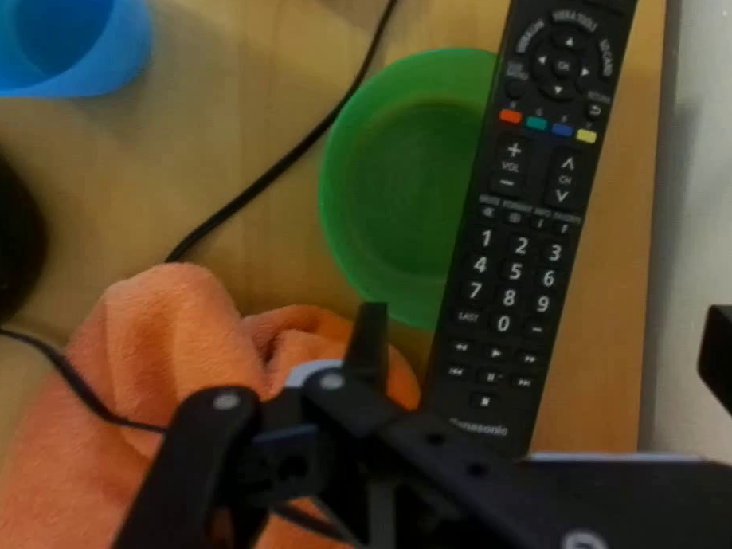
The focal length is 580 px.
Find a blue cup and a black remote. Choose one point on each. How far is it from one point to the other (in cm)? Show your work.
Blue cup: at (32, 25), depth ≈ 24.2 cm
Black remote: at (549, 184), depth ≈ 23.0 cm
Gap across the image ≈ 22.2 cm
Depth gap = 24.2 - 23.0 = 1.2 cm
Total distance = √(gap across the image² + depth gap²) = √(22.2² + 1.2²) = 22.2 cm
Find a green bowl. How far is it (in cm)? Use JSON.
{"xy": [415, 167], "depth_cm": 28.9}
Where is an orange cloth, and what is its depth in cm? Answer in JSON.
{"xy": [160, 375], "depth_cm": 24.2}
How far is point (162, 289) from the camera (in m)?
0.236
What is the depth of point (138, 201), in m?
0.264
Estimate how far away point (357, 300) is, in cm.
29.2
